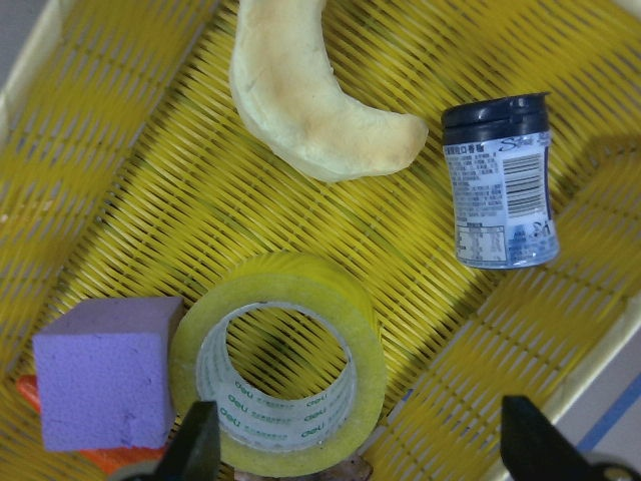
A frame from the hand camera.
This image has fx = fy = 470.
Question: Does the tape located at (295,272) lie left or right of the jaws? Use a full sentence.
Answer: With respect to the fingers, the tape located at (295,272) is located on the left.

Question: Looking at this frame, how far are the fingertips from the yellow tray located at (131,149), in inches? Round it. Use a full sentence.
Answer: The yellow tray located at (131,149) is located 8 inches from the end effector's fingertips.

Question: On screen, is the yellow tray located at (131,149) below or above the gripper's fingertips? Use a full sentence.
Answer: In the photo, the yellow tray located at (131,149) is above the gripper's fingertips.

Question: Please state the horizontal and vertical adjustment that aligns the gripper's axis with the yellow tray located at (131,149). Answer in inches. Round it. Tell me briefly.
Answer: The gripper should go 5 inches left and 4 inches up.

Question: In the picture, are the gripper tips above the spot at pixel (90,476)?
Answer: Yes.

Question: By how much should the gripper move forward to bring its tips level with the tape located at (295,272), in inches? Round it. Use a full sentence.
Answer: Only counting the approach direction, the tape located at (295,272) is forward of the fingertip plane by 3 inches.

